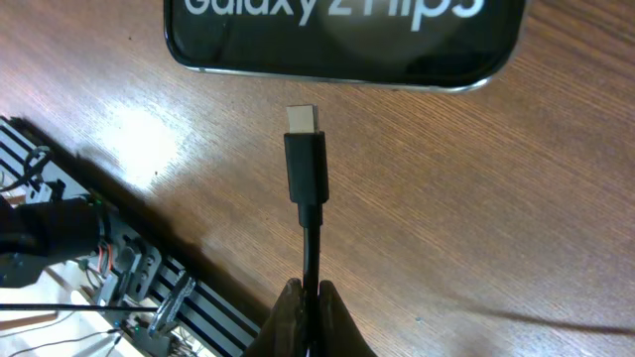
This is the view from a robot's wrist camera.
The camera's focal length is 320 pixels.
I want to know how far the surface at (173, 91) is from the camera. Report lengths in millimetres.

about 341 millimetres

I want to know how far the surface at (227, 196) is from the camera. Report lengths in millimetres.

about 327 millimetres

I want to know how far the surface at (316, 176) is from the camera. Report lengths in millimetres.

about 89 millimetres

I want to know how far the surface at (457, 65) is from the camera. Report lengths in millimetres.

about 54 millimetres

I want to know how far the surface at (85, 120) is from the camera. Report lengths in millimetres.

about 383 millimetres

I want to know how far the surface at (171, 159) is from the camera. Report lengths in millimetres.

about 347 millimetres

